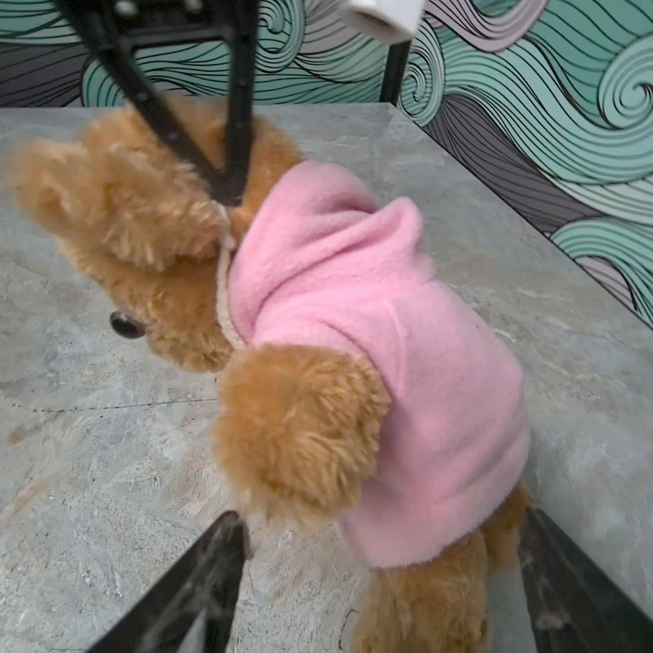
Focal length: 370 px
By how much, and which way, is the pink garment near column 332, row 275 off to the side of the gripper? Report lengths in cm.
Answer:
left 1.7
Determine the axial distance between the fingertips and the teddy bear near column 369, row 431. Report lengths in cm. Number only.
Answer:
2.5
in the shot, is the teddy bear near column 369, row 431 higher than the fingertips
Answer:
yes
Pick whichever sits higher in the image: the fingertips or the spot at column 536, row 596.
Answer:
the fingertips
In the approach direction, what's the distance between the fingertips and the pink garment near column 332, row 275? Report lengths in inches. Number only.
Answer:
3.3
